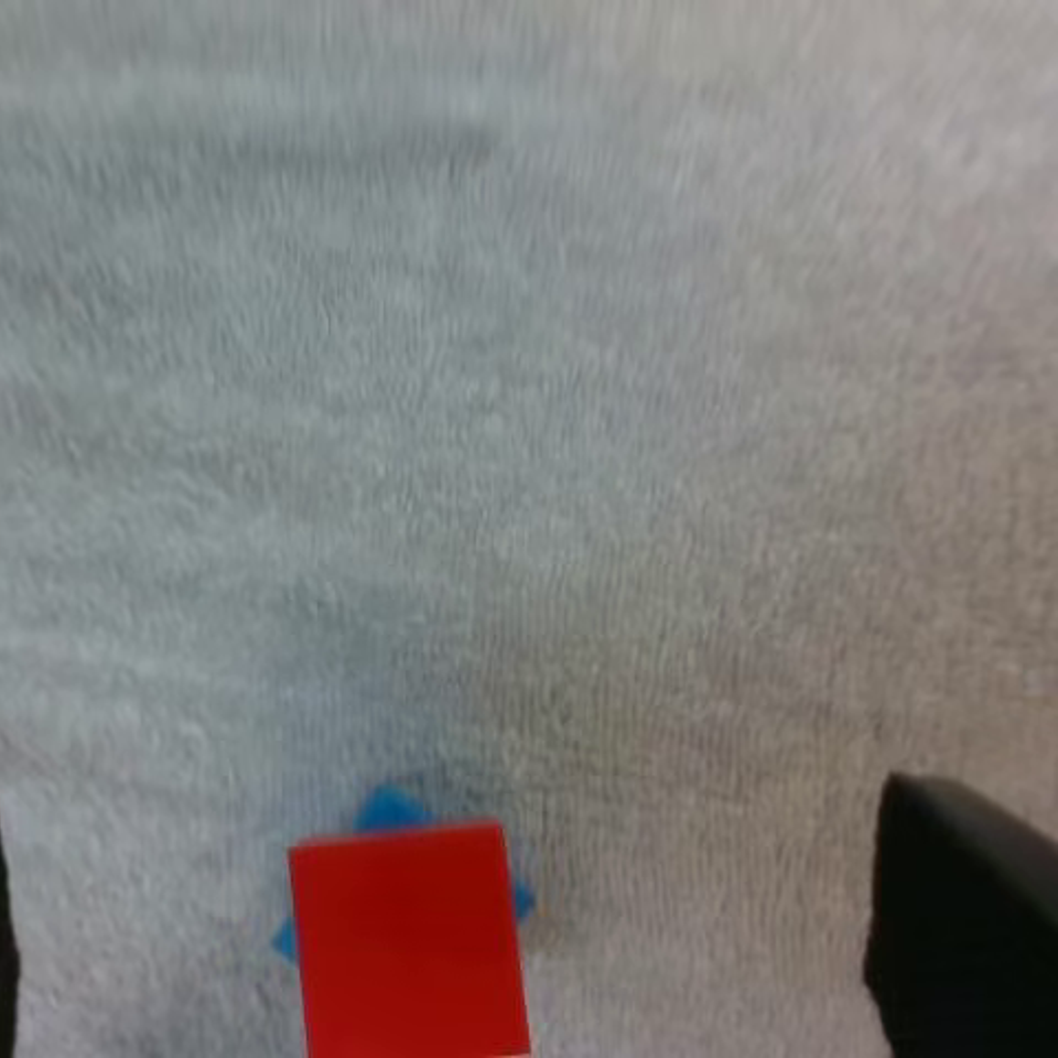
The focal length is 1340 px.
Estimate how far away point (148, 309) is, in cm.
31.9
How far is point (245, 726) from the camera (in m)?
0.314
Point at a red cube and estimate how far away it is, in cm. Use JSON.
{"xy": [408, 940], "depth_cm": 24.0}
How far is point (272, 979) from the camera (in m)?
0.309
